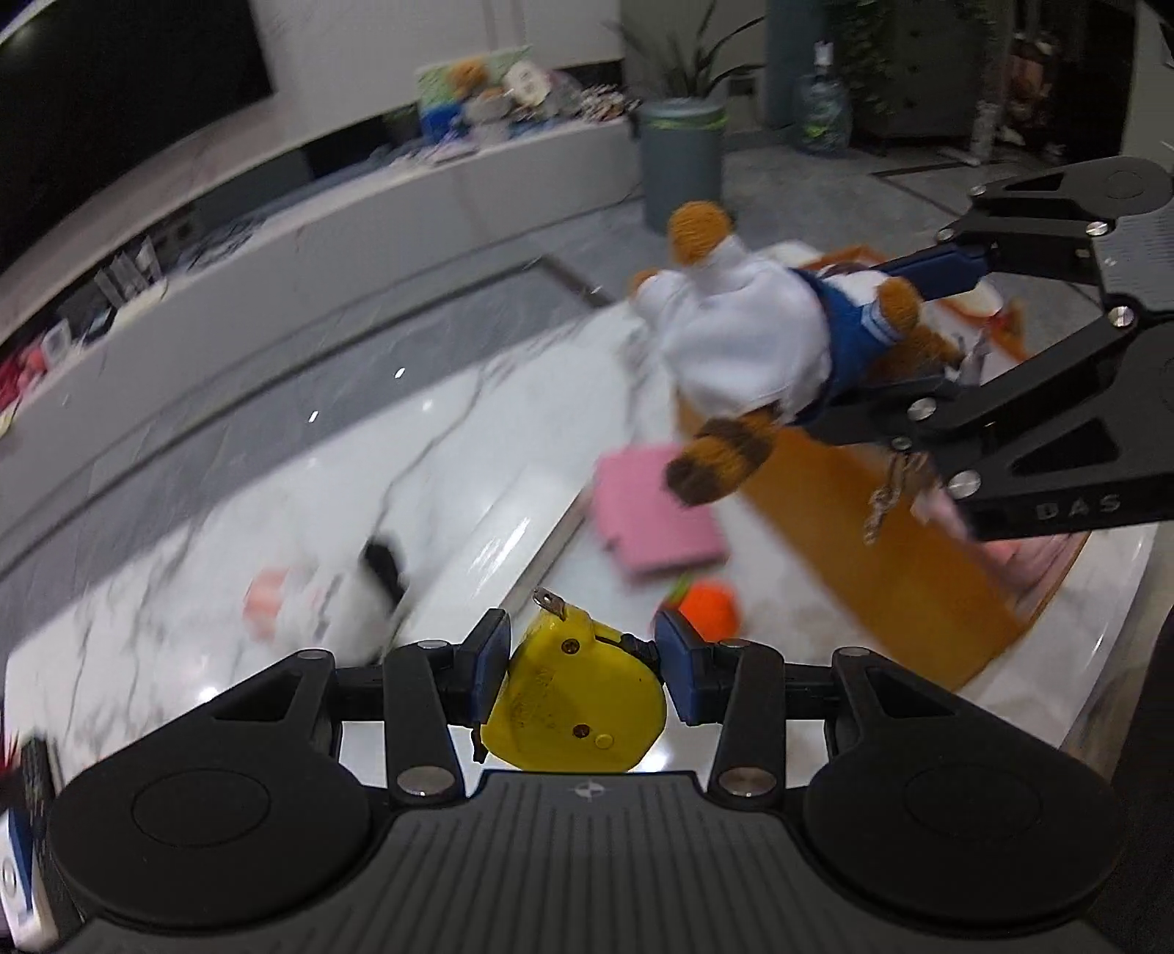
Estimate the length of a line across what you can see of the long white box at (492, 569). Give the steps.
Physical size ≈ 5.5 cm
Endpoints: (462, 546), (529, 597)
Apparent size = √((529 − 462)² + (597 − 546)²) = 84 px
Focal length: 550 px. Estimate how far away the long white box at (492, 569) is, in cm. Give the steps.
Depth = focal length × physical size ÷ apparent size = 550 × 5.5 ÷ 84 = 36.0 cm
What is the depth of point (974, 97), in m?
1.95
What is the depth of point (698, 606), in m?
0.30
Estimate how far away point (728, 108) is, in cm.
184.9
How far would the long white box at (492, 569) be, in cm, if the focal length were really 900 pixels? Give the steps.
Depth = focal length × physical size ÷ apparent size = 900 × 5.5 ÷ 84 = 58.9 cm
